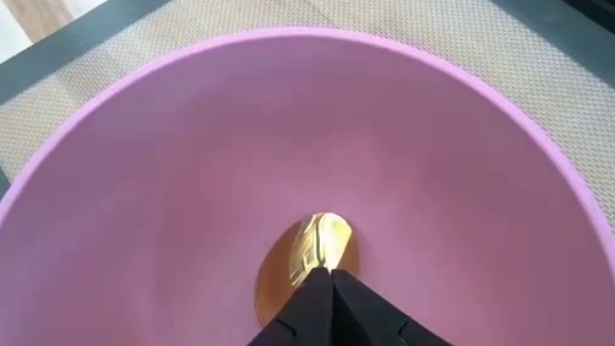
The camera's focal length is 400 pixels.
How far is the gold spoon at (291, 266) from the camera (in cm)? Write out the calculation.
Physical size ~ 3.9 cm
Edge pixels: (256, 285), (353, 235)
Size in pixels = sqrt((353 - 256)**2 + (285 - 235)**2) = 109 px
Depth = focal length * physical size / size in pixels = 400 * 3.9 / 109 = 14.3 cm
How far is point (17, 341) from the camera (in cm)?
10.2
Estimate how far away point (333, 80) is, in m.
0.116
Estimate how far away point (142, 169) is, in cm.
12.1
